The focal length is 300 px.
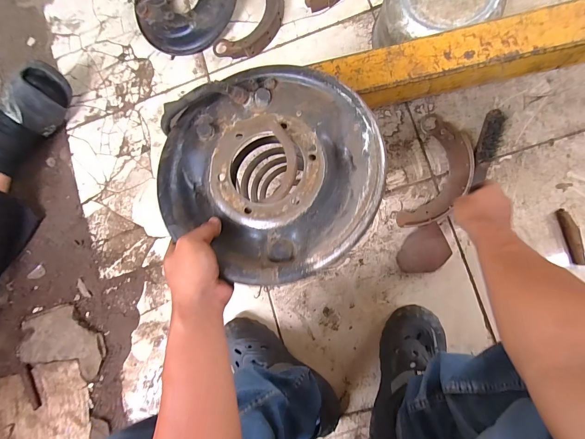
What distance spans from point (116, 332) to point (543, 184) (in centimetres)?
97.1

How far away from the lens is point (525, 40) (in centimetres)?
44.6

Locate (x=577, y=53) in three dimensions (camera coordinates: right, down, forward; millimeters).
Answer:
(437, -255, 456)

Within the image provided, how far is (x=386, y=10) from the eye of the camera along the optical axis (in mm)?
550

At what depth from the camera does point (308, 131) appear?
14.14 inches

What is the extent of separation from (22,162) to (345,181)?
801 millimetres

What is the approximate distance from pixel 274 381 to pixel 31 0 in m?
1.126

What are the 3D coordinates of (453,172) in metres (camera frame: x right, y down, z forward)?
(0.319, -0.092, 0.589)

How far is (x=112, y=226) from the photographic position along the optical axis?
0.727m

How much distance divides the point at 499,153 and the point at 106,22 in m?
0.972

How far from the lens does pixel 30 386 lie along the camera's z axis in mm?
701

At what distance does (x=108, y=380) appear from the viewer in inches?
27.07

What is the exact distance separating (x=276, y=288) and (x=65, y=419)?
55.9 centimetres

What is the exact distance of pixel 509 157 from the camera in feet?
1.948

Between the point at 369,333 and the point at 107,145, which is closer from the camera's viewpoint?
the point at 369,333

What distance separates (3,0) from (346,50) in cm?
94.2

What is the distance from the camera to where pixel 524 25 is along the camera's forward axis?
0.448 m

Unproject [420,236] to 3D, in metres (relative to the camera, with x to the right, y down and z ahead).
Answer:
(0.246, 0.033, 0.572)

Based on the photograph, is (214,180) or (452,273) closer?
(214,180)

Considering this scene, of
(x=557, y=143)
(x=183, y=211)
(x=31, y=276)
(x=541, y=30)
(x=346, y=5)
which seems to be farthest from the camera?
(x=31, y=276)

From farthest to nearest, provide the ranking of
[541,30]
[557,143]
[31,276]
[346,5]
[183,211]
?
[31,276]
[346,5]
[557,143]
[541,30]
[183,211]

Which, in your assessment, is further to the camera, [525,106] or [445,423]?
[525,106]

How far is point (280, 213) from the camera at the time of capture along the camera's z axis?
0.341 meters
